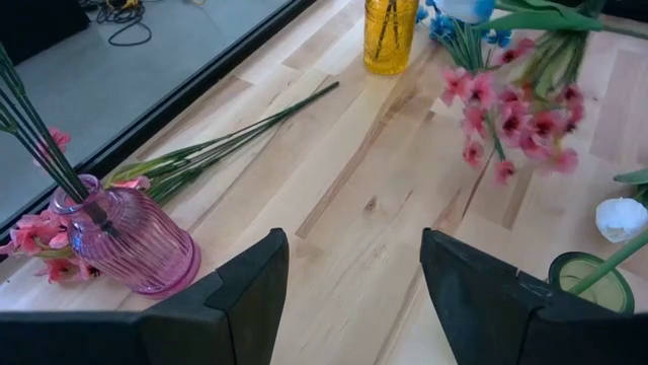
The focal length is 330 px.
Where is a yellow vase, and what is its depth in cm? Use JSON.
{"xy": [392, 35], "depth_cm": 40.5}
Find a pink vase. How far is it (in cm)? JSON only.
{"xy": [127, 243], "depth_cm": 22.0}
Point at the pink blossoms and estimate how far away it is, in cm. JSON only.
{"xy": [511, 113], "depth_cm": 26.5}
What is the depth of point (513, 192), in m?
0.333
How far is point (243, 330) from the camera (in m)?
0.065
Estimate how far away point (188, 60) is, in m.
1.886
